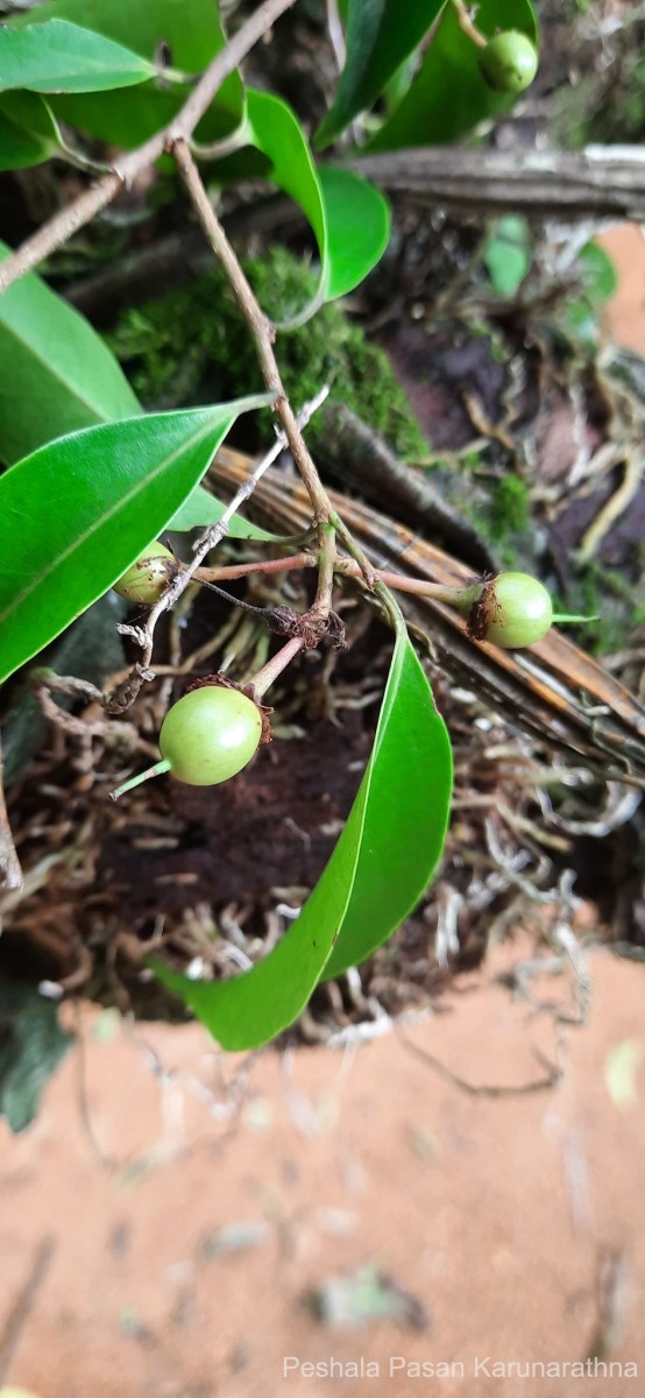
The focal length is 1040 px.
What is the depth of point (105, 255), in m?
0.227
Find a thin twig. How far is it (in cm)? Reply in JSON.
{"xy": [195, 569], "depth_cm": 14.0}
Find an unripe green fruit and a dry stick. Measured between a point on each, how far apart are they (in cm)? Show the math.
Unripe green fruit: pixel (210, 734), depth ≈ 12.1 cm
Dry stick: pixel (261, 348), depth ≈ 15.9 cm
Difference in the image plane ≈ 5.7 cm
Depth difference = 15.9 - 12.1 = 3.8 cm
Straight-line distance = √(difference in the image plane² + depth difference²) = √(5.7² + 3.8²) = 6.9 cm
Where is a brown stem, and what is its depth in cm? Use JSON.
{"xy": [418, 586], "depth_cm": 15.4}
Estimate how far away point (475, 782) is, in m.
0.237
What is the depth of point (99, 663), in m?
0.199
